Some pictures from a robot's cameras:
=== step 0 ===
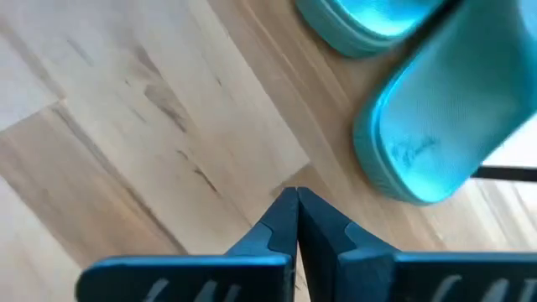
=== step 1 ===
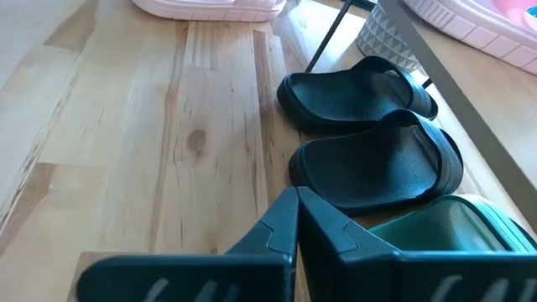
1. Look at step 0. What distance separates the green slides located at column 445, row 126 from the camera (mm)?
174 mm.
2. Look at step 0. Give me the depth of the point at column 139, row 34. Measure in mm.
144 mm.
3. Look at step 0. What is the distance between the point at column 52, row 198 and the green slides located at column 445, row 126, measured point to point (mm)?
227 mm.
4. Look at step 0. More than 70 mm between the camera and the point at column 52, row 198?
Yes.
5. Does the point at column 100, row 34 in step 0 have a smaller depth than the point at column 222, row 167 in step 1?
Yes.
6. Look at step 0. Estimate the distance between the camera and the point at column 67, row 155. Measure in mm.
134 mm.
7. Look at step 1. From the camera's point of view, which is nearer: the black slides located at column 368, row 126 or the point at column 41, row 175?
The point at column 41, row 175.
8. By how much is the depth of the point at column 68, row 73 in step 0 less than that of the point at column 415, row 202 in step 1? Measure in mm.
144 mm.
